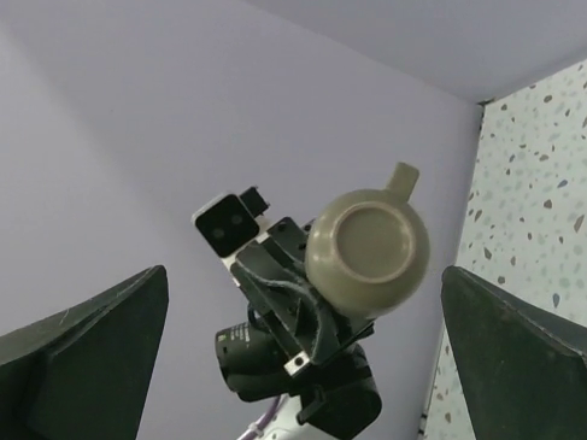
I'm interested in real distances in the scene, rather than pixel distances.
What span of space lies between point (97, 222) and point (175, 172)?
15.4 cm

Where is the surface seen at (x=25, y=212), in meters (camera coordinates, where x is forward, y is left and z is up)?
(0.771, 0.431, 0.012)

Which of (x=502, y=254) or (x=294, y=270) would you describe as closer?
(x=294, y=270)

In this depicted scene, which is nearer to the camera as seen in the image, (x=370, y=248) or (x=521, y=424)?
(x=521, y=424)

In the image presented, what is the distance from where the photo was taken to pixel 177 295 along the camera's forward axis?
826mm

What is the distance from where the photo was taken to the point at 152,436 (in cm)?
79.4

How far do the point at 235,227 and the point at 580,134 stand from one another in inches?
24.12

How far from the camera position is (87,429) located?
3.90 inches

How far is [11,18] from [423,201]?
0.82 m

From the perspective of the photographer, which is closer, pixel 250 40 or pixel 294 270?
pixel 294 270

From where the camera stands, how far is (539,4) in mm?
692

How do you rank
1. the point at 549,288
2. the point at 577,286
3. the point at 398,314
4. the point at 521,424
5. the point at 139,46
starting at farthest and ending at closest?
the point at 398,314 > the point at 139,46 > the point at 549,288 > the point at 577,286 > the point at 521,424

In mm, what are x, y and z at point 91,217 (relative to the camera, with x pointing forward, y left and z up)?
(798, 337, 4)

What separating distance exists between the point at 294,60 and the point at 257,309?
691 millimetres

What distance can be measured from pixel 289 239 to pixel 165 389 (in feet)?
1.90

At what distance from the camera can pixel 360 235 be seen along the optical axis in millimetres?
224

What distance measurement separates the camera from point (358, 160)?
94.4cm

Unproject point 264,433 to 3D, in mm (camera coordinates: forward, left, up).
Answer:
(467, 28, -210)

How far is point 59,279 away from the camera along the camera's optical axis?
77.6 cm

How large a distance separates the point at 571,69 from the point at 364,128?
37.8 centimetres

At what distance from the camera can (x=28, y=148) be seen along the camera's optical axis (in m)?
0.78

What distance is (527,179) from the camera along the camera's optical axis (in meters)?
0.81

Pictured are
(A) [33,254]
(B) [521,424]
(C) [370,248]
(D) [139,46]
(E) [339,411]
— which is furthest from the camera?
(D) [139,46]
